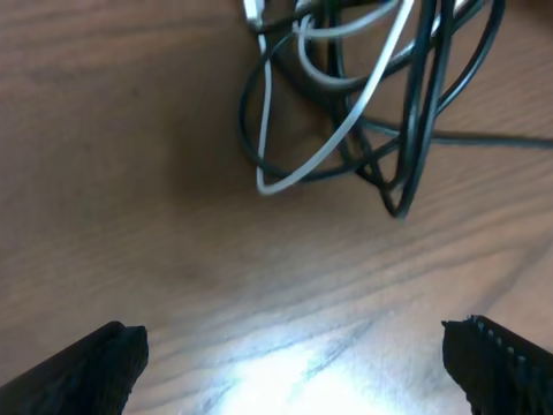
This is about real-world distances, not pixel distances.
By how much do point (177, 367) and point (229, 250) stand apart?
0.065 meters

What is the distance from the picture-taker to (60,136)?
0.661 feet

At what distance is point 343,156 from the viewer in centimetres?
20.4

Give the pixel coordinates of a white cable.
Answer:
[360,106]

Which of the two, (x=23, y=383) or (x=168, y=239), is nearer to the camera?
(x=23, y=383)

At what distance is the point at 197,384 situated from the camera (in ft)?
0.637

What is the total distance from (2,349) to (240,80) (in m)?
0.184

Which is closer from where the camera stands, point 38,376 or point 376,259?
point 38,376

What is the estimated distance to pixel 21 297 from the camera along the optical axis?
195mm

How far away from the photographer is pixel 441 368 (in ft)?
0.647

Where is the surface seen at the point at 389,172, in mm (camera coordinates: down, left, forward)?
(-19, -63, 204)

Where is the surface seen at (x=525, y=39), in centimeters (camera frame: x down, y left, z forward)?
(-9.9, -14.8, 21.2)

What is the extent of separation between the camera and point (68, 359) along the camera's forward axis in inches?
2.80

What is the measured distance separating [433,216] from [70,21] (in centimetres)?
22.4

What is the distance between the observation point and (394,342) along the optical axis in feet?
0.649

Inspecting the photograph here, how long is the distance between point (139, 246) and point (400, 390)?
6.22 inches

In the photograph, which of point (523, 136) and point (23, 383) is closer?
point (23, 383)

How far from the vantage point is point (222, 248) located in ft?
0.654
